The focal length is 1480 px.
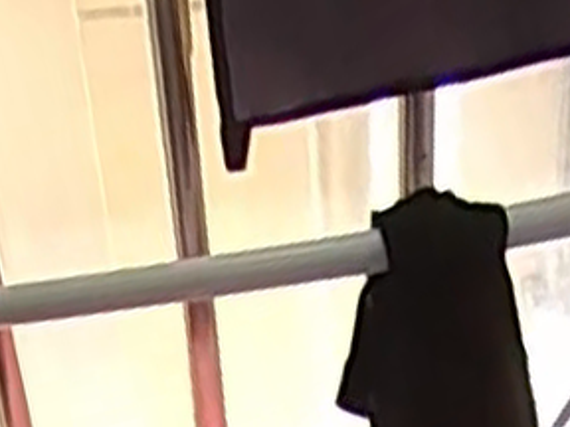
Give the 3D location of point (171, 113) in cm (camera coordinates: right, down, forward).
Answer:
(-5.8, -5.1, 75.5)

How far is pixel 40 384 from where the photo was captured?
2.428ft

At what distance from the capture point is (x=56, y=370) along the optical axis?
2.410 ft

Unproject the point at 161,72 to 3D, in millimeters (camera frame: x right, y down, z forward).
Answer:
(-63, -71, 746)

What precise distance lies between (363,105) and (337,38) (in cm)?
3.9

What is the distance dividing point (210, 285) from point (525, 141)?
0.228 m

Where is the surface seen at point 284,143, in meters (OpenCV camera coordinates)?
(-0.001, -0.034, 0.721)

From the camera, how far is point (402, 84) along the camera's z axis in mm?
725

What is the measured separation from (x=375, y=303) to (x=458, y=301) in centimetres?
3.3

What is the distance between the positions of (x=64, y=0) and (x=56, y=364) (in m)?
0.235

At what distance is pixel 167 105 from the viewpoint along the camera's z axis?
2.487 ft

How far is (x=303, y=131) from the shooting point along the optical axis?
0.720 m

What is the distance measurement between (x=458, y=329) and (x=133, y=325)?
0.604 ft

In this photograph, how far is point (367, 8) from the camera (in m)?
0.676

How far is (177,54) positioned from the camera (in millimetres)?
718

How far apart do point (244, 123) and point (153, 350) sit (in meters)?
0.120

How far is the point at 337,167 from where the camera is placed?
74.1 centimetres

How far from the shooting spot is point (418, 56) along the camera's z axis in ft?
2.311
